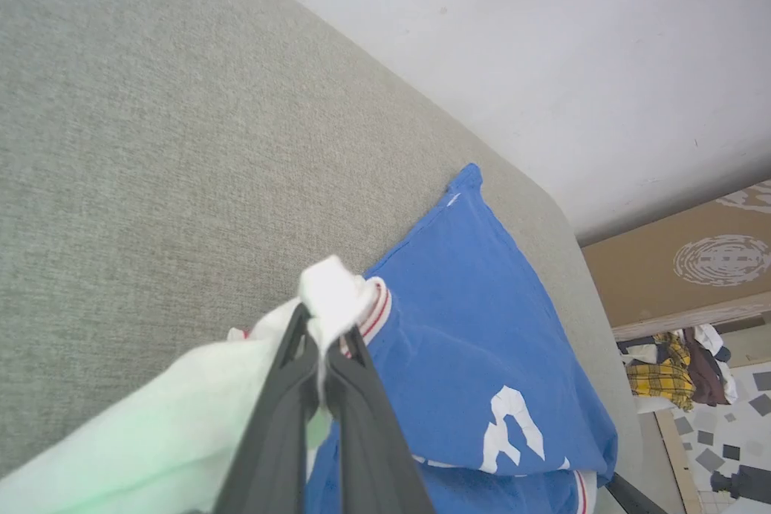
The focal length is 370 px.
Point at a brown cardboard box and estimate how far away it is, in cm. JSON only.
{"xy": [711, 264], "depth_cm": 84.0}
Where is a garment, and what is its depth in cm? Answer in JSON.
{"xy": [501, 411], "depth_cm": 21.7}
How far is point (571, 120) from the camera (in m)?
0.674
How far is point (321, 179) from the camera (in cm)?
22.0
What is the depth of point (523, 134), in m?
0.703
